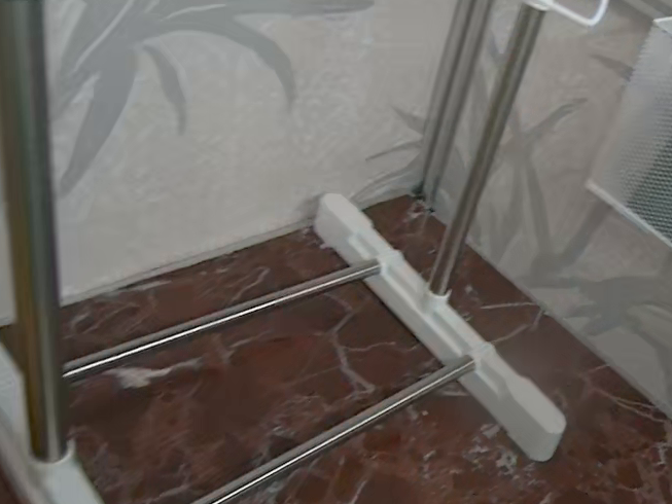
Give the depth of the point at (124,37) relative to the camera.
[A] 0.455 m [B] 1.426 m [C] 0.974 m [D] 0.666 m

[D]

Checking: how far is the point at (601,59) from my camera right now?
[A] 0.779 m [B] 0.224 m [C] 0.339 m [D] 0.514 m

[A]

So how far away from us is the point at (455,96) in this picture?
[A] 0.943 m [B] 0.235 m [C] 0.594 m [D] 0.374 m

[A]

